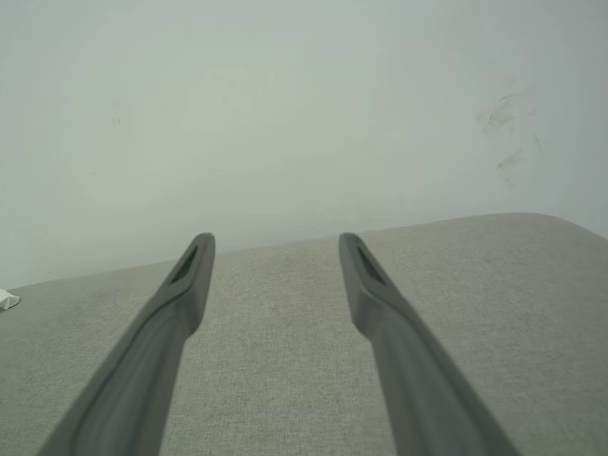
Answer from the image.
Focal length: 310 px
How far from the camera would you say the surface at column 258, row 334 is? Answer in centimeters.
Approximately 32.0 cm.
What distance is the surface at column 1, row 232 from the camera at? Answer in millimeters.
Approximately 723 mm.
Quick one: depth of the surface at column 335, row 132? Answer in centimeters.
Approximately 61.3 cm.
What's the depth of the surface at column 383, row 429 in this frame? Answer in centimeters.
Approximately 22.6 cm.
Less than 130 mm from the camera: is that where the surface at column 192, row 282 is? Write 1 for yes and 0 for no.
1
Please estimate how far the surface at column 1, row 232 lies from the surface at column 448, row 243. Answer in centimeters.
Approximately 103.5 cm.
